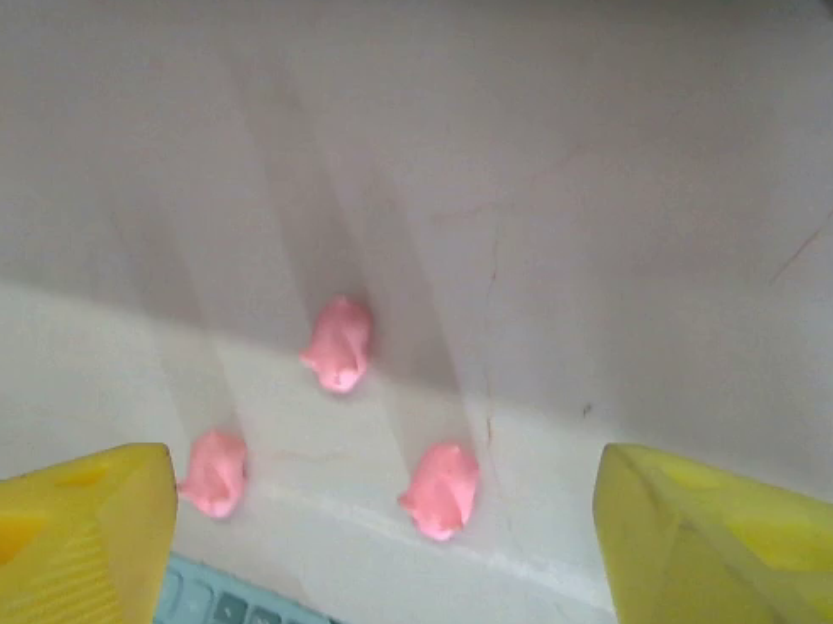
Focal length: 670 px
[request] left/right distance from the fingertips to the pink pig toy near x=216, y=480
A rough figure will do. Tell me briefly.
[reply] Approximately 89 mm to the left.
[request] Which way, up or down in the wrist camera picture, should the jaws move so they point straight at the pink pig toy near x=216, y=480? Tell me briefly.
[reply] Nudge it down.
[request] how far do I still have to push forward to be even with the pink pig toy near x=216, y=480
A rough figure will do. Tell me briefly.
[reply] Roughly 189 mm ahead of the tips.
